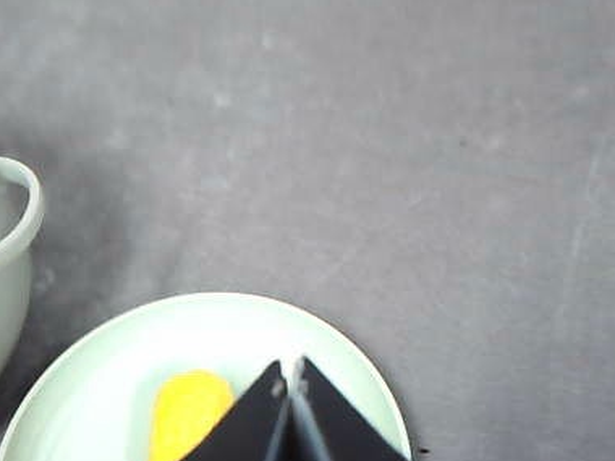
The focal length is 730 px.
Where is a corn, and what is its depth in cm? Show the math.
Location: (185, 419)
Edges: (147, 453), (214, 374)
Size in the image = √((214 − 147)² + (453 − 374)²) = 104 px
True size ≈ 5.0 cm
Depth = focal length × true size / size in the image = 730 × 5.0 / 104 = 35.1 cm
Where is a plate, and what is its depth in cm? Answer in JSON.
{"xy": [83, 448], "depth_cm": 38.0}
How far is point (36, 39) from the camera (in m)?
0.621
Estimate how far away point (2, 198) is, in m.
0.352
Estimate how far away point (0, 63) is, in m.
0.599
